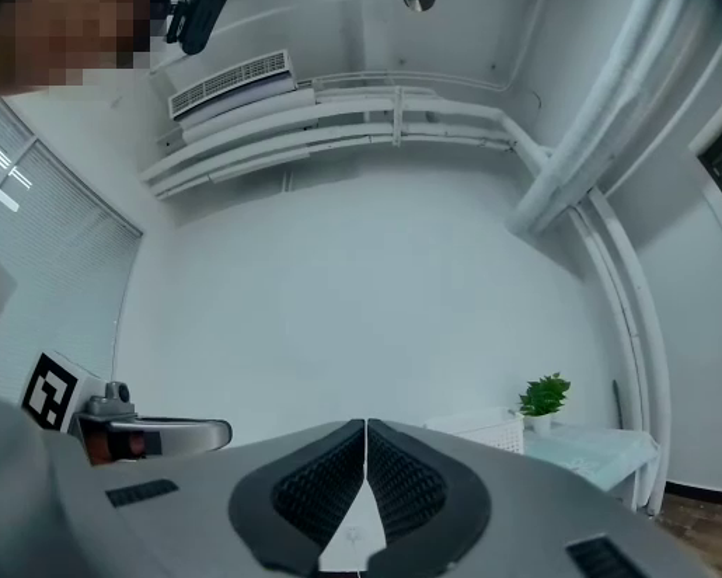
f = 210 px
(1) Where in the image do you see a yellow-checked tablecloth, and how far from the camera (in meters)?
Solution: I don't see the yellow-checked tablecloth anywhere in the frame.
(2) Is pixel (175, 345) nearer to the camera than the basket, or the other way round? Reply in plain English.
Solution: The basket is closest.
